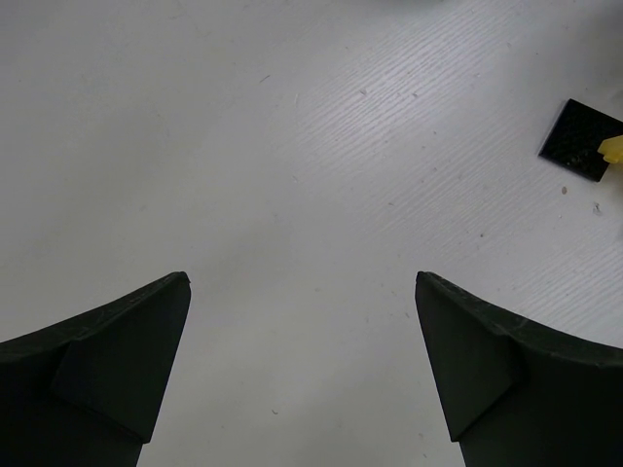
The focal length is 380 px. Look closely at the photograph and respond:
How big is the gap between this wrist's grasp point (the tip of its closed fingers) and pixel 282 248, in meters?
0.161

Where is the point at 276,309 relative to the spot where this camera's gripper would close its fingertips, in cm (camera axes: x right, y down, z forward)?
(-2.4, 4.1, 15.9)

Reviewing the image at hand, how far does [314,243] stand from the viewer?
30.7 cm

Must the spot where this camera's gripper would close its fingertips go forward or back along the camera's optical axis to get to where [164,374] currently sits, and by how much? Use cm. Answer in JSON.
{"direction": "back", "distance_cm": 2.2}

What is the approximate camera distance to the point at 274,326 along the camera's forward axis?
30.8 cm

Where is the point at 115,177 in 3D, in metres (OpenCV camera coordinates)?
(-0.171, -0.053, 0.325)

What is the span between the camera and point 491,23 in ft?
0.974

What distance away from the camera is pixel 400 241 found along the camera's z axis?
30.0 cm

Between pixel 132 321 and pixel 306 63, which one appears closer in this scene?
pixel 132 321

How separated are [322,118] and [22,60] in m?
0.275

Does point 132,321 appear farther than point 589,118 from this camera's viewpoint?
No

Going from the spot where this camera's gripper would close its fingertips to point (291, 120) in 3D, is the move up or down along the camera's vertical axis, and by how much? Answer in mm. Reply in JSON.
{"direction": "up", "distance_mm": 113}

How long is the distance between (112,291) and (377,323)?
224mm

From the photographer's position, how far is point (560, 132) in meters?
0.287

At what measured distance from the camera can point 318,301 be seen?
30.5cm

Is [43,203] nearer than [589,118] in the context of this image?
No

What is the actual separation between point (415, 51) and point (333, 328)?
0.758ft

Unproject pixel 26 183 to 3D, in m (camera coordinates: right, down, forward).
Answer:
(-0.255, -0.049, 0.334)

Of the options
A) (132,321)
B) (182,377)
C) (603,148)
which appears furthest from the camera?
(182,377)

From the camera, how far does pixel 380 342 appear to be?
11.79 inches

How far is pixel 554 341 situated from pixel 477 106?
263 millimetres

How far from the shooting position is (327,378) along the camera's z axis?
30.3 centimetres

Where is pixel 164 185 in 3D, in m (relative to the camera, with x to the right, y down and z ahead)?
(-0.127, -0.045, 0.321)

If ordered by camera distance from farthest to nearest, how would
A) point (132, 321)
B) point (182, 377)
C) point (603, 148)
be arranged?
1. point (182, 377)
2. point (603, 148)
3. point (132, 321)

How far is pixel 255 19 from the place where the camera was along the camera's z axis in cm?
31.6

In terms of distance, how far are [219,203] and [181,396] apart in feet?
0.535
